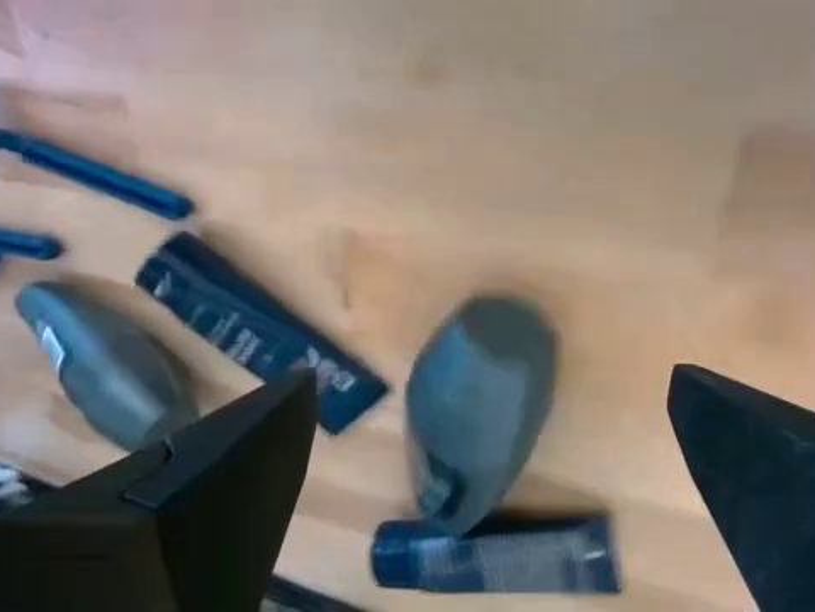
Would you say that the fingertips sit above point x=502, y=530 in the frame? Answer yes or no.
Yes.
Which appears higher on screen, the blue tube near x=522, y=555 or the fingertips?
The fingertips.
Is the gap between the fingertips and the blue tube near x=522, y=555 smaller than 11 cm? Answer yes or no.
No.
